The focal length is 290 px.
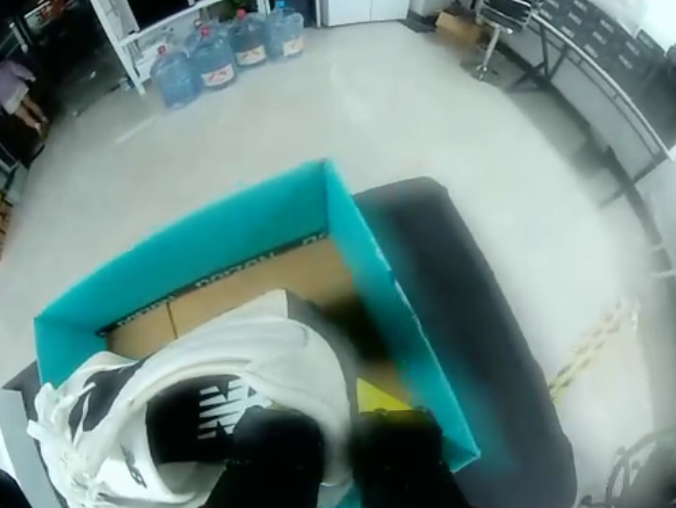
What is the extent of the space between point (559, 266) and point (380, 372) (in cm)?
142.2

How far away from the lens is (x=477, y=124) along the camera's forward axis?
5.000 feet

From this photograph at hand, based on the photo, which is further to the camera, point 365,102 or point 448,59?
point 448,59

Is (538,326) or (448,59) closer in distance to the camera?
(538,326)

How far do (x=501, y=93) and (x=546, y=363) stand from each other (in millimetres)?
1895

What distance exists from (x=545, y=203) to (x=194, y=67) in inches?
91.51

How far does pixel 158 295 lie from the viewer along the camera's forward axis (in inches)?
12.61

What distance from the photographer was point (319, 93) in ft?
5.26

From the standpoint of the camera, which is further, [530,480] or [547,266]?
[547,266]

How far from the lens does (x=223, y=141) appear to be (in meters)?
1.47

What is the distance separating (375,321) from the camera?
1.105 ft

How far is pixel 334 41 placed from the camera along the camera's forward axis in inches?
73.03

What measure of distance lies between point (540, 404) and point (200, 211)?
499 millimetres

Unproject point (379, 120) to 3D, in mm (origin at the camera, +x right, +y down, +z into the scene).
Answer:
(232, -773, 1513)

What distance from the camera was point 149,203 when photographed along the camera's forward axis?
1.36 metres

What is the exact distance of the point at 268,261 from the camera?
369 mm

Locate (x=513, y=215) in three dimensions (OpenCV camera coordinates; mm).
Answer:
(916, -219, 1291)
